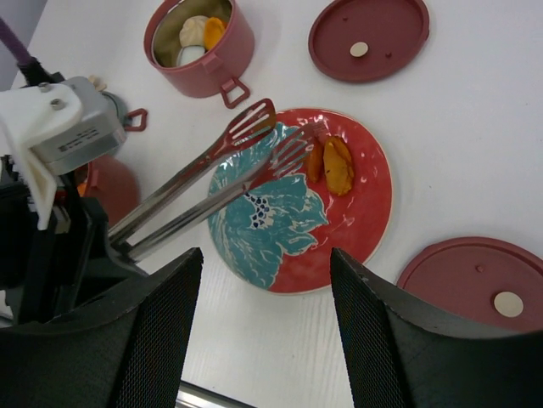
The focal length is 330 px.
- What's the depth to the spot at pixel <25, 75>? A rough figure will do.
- 0.17m
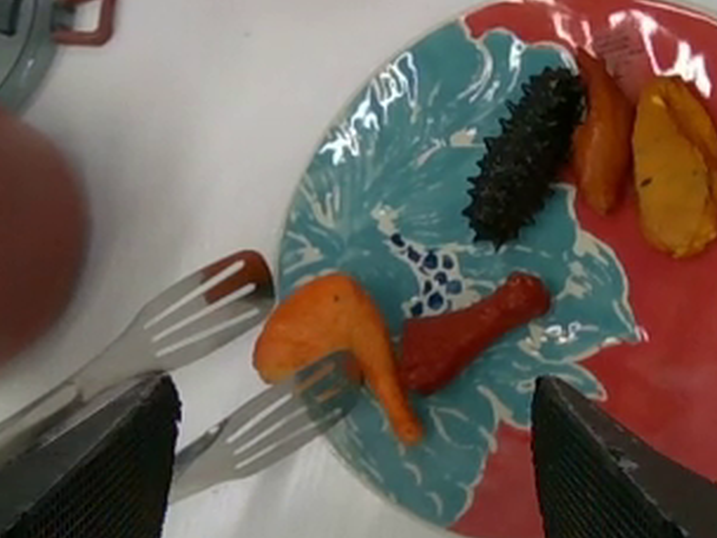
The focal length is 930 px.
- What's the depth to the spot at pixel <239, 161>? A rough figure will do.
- 0.44m
